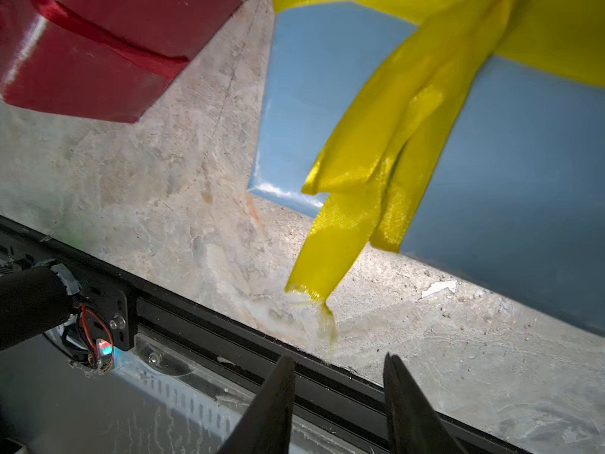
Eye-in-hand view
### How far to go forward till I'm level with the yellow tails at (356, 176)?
1.7 cm

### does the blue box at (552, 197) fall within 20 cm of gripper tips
Yes

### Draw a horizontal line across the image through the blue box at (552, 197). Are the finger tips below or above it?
Below

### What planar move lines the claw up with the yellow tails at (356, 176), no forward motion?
Right 0.7 cm, up 6.4 cm

